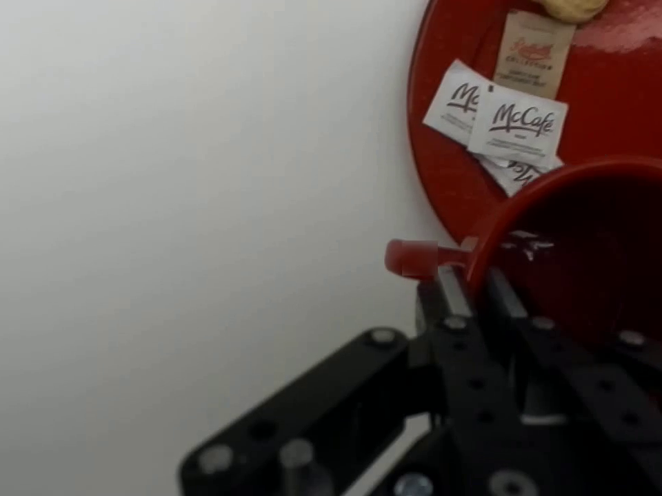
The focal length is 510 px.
Point to a tan packet, then give the depth in cm. [534, 55], 29.8 cm
